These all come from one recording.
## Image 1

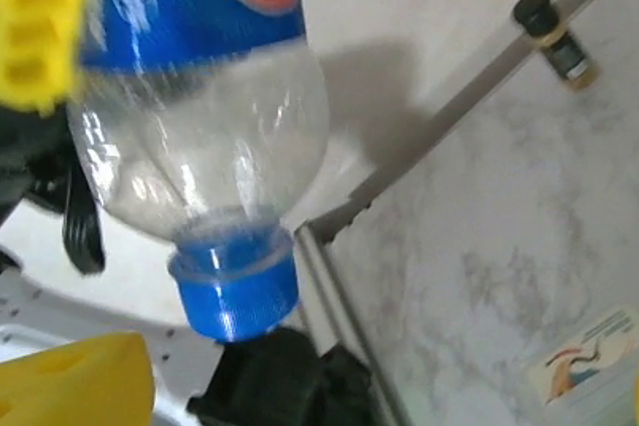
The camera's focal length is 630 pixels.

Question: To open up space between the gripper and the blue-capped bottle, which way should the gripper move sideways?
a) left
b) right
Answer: b) right

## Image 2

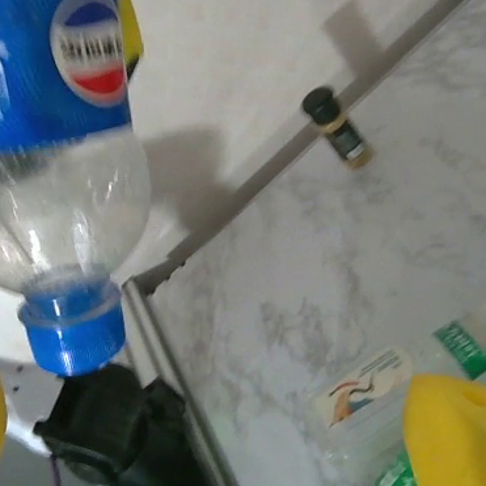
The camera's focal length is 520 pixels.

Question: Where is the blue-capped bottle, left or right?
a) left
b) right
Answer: a) left

